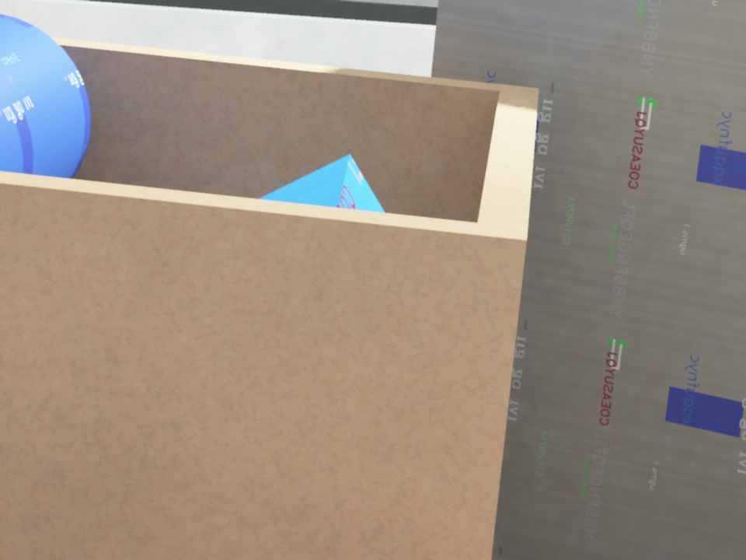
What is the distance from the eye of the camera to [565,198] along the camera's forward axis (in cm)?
77.2

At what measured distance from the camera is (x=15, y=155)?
2.077 ft

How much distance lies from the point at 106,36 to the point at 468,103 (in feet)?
4.149

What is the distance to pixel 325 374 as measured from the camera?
570mm

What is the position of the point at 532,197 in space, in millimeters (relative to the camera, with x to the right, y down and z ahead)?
(51, -26, 777)

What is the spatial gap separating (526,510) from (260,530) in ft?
0.763

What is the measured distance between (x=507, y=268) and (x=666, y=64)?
208 mm

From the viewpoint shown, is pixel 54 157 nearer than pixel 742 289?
Yes

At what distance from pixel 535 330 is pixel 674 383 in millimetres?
49

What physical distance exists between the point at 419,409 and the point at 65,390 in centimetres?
8.4

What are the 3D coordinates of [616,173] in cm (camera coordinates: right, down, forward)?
(7.6, -3.4, 76.3)

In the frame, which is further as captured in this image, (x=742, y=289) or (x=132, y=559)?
(x=742, y=289)

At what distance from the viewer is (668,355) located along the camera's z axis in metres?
0.768

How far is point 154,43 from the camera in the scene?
1981 mm

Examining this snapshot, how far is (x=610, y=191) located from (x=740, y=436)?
87mm

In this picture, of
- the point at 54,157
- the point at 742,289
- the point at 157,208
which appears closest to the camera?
the point at 157,208

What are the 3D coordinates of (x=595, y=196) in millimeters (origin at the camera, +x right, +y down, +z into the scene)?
(70, -26, 768)

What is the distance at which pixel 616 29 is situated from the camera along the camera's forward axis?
2.473 ft

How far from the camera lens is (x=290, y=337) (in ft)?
1.864

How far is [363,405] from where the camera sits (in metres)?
0.571

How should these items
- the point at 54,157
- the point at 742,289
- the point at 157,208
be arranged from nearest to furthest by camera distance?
the point at 157,208
the point at 54,157
the point at 742,289

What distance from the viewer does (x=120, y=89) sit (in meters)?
0.750
